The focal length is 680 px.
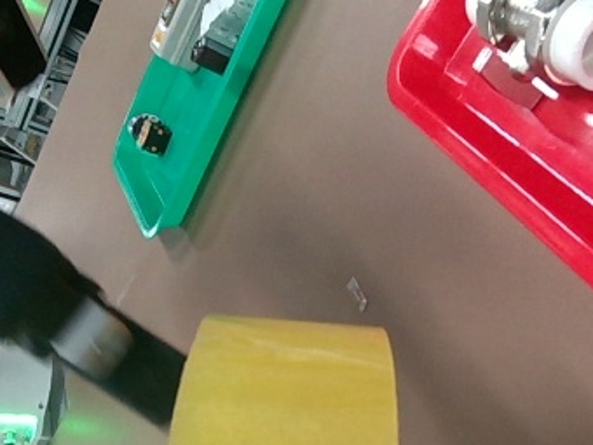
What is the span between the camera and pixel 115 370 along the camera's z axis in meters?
0.221

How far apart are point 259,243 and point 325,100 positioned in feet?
0.442

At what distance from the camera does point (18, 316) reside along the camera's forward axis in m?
0.203

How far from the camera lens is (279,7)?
2.244 feet

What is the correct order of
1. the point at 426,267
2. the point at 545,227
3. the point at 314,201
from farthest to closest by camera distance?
the point at 314,201
the point at 426,267
the point at 545,227

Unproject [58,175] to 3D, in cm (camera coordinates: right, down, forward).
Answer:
(-45.4, -8.7, 132.5)

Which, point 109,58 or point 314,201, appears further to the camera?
point 109,58

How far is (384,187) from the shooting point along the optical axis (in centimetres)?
47.3

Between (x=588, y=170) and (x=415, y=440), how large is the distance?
0.176 meters

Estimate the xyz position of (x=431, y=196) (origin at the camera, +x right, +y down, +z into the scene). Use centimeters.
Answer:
(8.6, -1.6, 43.0)

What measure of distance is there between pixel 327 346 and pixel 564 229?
185 millimetres

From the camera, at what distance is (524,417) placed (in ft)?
1.061

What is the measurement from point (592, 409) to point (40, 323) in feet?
0.777

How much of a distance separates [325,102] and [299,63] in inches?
3.00

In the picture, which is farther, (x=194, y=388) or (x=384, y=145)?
(x=384, y=145)

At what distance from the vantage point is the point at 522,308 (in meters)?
0.345

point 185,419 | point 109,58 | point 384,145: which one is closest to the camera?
point 185,419

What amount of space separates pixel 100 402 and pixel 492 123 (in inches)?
24.11

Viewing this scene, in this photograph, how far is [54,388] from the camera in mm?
952

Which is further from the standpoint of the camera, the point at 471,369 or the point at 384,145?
the point at 384,145

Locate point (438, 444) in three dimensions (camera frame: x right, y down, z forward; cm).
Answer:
(7.9, 12.3, 36.2)

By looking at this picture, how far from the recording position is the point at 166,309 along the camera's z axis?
2.379 feet

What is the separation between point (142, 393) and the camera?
22.8cm
